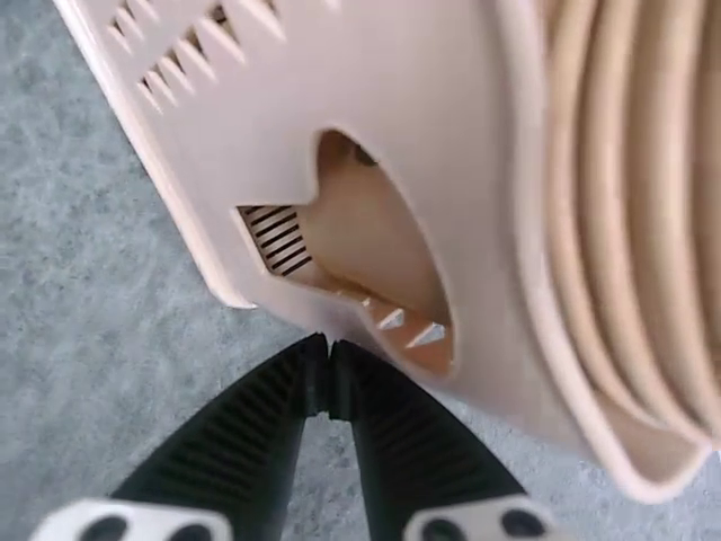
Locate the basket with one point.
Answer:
[373, 102]

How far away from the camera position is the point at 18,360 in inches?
6.37

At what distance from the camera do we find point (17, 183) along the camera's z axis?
0.157 m

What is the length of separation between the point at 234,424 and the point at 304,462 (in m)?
0.140

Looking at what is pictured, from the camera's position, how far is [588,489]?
1.187 feet

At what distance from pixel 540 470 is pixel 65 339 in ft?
0.924

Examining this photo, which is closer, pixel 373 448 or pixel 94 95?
pixel 373 448

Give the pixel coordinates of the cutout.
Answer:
(349, 242)

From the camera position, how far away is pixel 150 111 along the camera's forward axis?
0.505ft

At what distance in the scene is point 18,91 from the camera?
0.154 m

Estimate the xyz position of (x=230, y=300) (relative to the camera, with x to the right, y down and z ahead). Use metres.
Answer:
(-0.055, 0.011, 0.196)

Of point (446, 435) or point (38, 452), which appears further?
point (38, 452)

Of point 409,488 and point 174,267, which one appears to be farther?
point 174,267

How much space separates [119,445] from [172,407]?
0.021m

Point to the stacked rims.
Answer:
[631,202]

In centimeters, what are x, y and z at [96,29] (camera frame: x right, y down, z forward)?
(-8.2, -7.2, 15.2)

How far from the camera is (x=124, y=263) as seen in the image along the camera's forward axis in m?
0.176

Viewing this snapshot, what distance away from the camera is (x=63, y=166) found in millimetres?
163

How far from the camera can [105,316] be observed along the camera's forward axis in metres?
0.175

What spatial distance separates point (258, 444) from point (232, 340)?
11.3 centimetres
